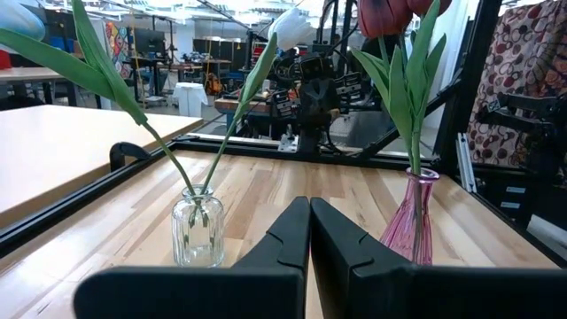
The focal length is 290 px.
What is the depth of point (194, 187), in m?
0.34
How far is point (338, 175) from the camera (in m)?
0.69
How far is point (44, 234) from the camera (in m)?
0.40
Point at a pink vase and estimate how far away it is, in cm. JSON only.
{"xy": [406, 237], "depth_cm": 31.7}
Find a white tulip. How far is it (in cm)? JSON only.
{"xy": [292, 27], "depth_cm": 32.1}
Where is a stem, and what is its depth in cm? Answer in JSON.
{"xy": [381, 39], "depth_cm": 27.2}
